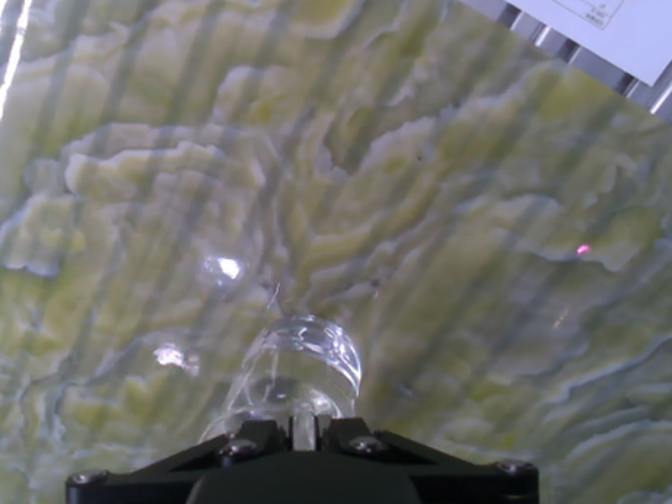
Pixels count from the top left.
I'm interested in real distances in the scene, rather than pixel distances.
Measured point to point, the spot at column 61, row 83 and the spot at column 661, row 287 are 417 mm apart.
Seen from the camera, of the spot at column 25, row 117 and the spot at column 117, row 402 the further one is the spot at column 117, row 402.
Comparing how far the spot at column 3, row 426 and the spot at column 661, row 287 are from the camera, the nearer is the spot at column 661, row 287.
